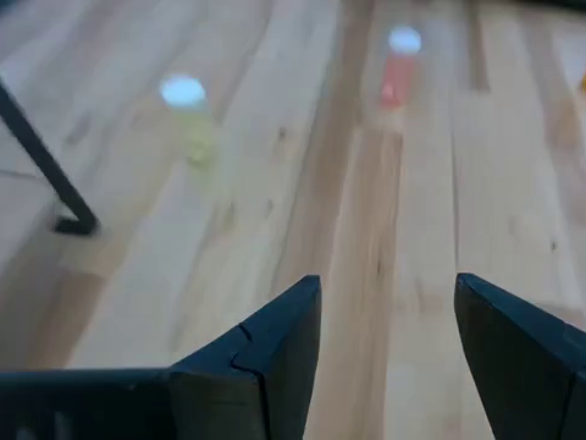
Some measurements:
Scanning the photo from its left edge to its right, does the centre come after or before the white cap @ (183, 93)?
after
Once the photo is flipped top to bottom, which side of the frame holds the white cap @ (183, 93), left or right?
left
